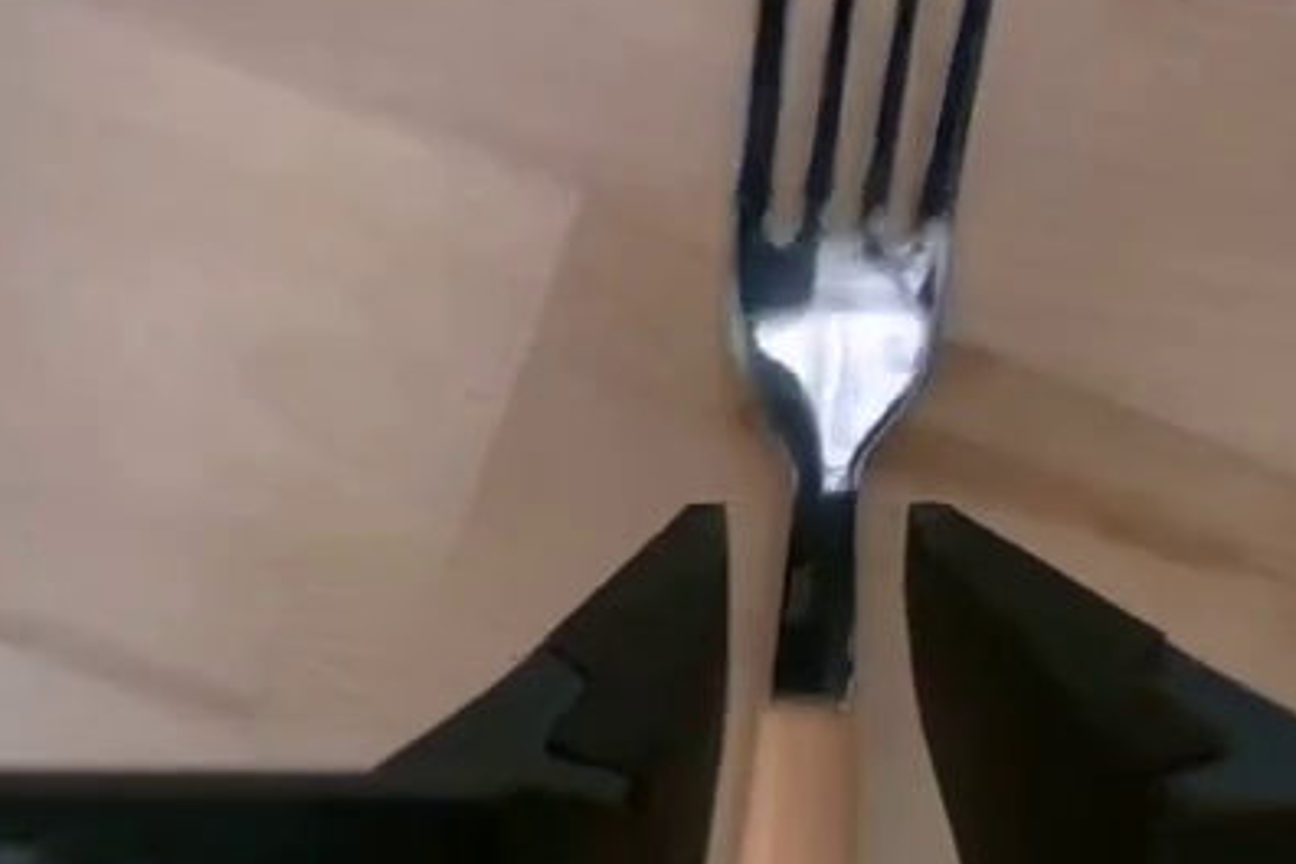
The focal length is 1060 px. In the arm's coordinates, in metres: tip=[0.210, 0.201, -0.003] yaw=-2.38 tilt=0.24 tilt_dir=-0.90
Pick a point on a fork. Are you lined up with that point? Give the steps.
Fork: pixel (839, 289)
Spot straight below the gripper: (828, 543)
Offset right in the picture ≈ 0.001 m
Offset up in the picture ≈ 0.026 m
Picture right, in the arm's axes = (cos(yaw), sin(yaw)) = (cos(-2.38), sin(-2.38)) = (-0.724, -0.690)
Picture up, in the arm's axes = (-sin(yaw), cos(yaw)) = (0.690, -0.724)
Move = offset right × picture right + offset up × picture up = 0.001 × (-0.724, -0.690) + 0.026 × (0.690, -0.724) = (0.017, -0.020) m
Goal = tip + move = (0.210, 0.201) + (0.017, -0.020) = (0.227, 0.181) m
Distance to move = √(0.017² + (-0.020)²) = 0.026 m
Lined up (within 0.02 m)? 0.026 ≥ 0.02, so no
